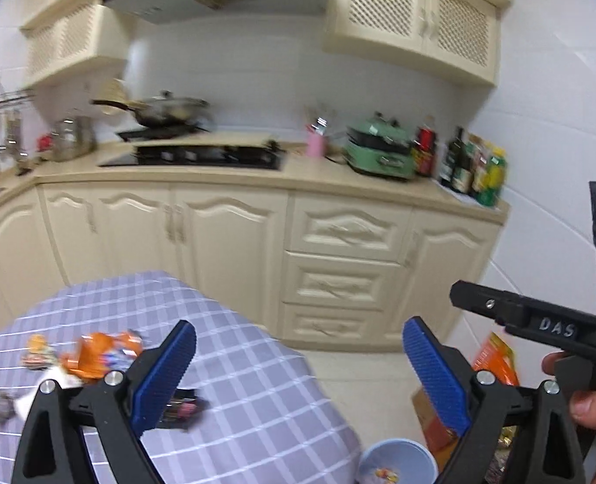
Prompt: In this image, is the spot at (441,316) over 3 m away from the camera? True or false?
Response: False

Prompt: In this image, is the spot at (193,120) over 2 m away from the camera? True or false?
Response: False

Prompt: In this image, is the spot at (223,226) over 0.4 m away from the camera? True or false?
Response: True

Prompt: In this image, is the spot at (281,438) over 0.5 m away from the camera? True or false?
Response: False

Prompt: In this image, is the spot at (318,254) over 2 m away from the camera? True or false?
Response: False

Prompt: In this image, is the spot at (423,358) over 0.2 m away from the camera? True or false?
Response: False

